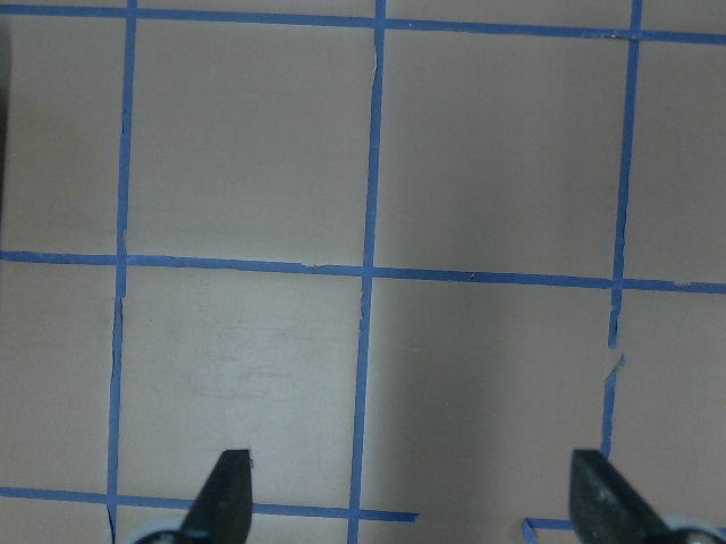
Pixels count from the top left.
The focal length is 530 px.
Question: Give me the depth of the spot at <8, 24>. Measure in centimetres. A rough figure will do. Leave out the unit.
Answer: 50

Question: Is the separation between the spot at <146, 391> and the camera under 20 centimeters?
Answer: No.

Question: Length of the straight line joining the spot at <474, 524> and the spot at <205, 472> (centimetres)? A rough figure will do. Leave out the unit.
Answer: 27

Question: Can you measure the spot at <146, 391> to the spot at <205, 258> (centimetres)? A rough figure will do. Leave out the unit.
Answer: 14

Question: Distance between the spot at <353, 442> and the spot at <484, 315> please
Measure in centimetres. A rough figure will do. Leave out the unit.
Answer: 18

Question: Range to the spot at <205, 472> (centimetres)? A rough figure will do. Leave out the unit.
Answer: 51

